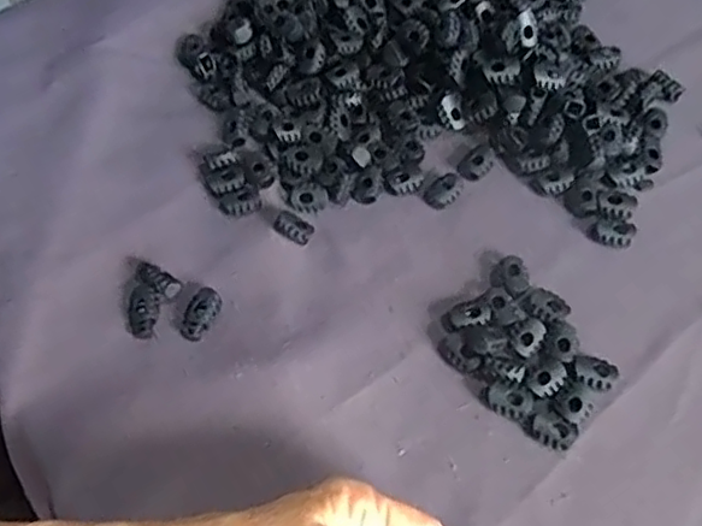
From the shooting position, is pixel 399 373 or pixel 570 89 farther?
pixel 570 89

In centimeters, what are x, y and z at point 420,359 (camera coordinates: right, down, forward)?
(3.6, 5.0, 38.8)

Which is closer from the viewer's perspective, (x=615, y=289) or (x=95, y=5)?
(x=615, y=289)

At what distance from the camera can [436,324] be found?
0.40 metres

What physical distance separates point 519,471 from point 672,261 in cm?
14.9

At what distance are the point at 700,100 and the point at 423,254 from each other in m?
0.21

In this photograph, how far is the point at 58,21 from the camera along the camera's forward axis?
0.50m

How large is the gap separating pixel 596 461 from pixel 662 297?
0.10 meters

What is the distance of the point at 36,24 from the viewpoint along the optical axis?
1.641 ft

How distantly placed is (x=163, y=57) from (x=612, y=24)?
29.9 centimetres

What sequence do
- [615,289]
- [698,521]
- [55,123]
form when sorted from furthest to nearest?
[55,123]
[615,289]
[698,521]

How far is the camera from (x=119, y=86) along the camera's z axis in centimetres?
47.2

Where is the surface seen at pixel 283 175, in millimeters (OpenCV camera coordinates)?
(-40, -52, 433)

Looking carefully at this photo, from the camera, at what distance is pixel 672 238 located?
422 millimetres

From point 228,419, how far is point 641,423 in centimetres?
20.3

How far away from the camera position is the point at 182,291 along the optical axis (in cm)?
39.9

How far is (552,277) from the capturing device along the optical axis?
0.41m

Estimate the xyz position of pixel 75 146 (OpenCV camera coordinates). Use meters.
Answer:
(-0.170, -0.072, 0.447)

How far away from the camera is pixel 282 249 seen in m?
0.42

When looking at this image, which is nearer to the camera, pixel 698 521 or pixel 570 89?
pixel 698 521

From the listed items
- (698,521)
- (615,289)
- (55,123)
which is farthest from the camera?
(55,123)

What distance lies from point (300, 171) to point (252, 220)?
41 millimetres

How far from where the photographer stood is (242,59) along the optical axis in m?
0.46
